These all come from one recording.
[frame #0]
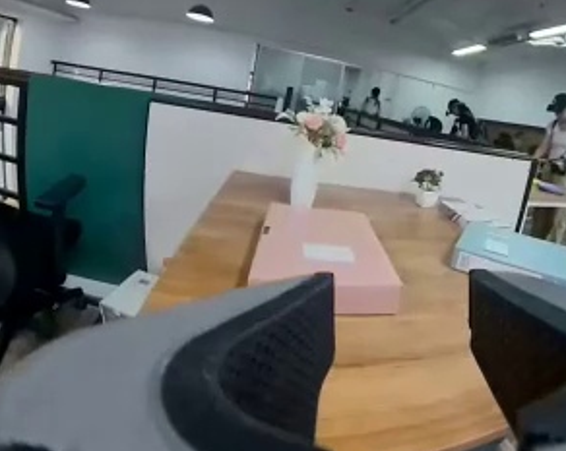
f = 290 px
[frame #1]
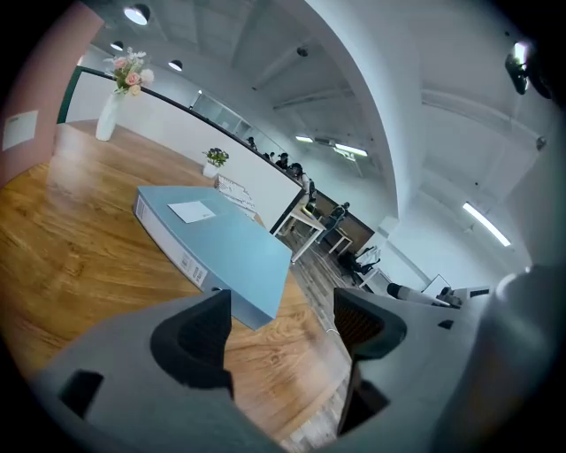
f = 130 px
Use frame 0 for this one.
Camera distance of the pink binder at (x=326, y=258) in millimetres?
525 millimetres

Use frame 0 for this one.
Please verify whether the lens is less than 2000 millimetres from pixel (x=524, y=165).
yes

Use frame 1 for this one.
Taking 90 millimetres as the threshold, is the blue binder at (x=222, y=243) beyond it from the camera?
yes

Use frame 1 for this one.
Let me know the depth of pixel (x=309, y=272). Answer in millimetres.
2375 millimetres

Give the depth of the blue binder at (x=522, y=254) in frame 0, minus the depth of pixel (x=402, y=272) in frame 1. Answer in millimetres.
-2188 millimetres

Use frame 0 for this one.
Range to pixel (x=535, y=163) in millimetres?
1122 millimetres

